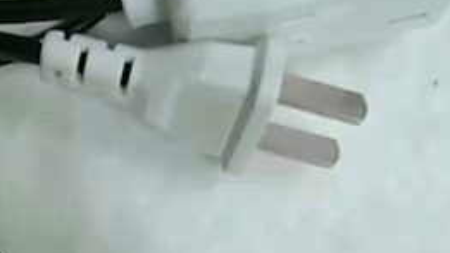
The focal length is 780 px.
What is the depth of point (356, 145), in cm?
14.5
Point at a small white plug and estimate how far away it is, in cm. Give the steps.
Pixel: (211, 93)
Edges: (200, 150), (205, 42)
Apparent size = √((205 - 200)² + (150 - 42)²) = 108 px
Actual size ≈ 1.8 cm
Depth = focal length · actual size / apparent size = 780 · 1.8 / 108 = 13.0 cm
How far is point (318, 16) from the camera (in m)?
0.13
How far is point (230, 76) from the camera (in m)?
0.13
